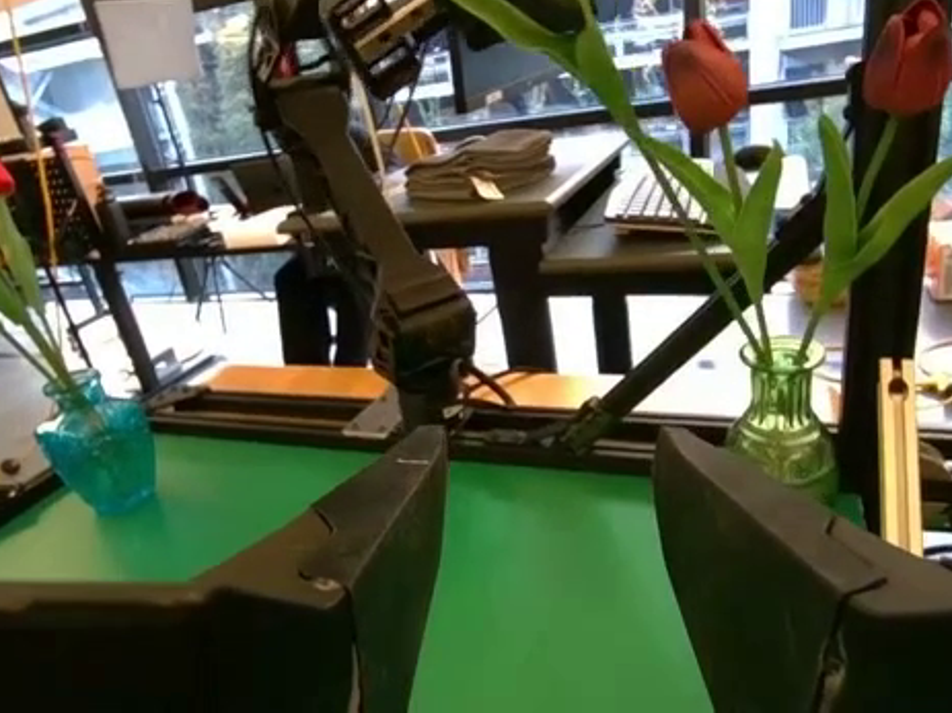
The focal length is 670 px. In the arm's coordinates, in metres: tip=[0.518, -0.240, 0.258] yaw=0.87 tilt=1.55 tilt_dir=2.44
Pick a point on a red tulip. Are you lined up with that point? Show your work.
Red tulip: pixel (909, 64)
Where the gripper would land if lowered vertically: below the image
Offset right in the image ≈ 0.185 m
Offset up in the image ≈ 0.226 m
Image right, in the arm's axes = (cos(yaw), sin(yaw)) = (cos(0.87), sin(0.87)) = (0.645, 0.764)
Image up, in the arm's axes = (-sin(yaw), cos(yaw)) = (-0.764, 0.645)
Move = offset right × image right + offset up × image up = 0.185 × (0.645, 0.764) + 0.226 × (-0.764, 0.645) = (-0.053, 0.287) m
Target = tip + move = (0.518, -0.240) + (-0.053, 0.287) = (0.465, 0.047) m
Distance to move = √((-0.053)² + 0.287²) = 0.292 m
Lined up (within 0.02 m)? 0.292 ≥ 0.02, so no
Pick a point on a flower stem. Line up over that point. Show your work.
Flower stem: pixel (891, 124)
Where the gripper would land if lowered vertically: below the image
Offset right in the image ≈ 0.190 m
Offset up in the image ≈ 0.246 m
Image right, in the arm's axes = (cos(yaw), sin(yaw)) = (cos(0.87), sin(0.87)) = (0.645, 0.764)
Image up, in the arm's axes = (-sin(yaw), cos(yaw)) = (-0.764, 0.645)
Move = offset right × image right + offset up × image up = 0.190 × (0.645, 0.764) + 0.246 × (-0.764, 0.645) = (-0.065, 0.304) m
Target = tip + move = (0.518, -0.240) + (-0.065, 0.304) = (0.453, 0.064) m
Distance to move = √((-0.065)² + 0.304²) = 0.311 m
Already lined up (within 0.02 m)? 0.311 ≥ 0.02, so no
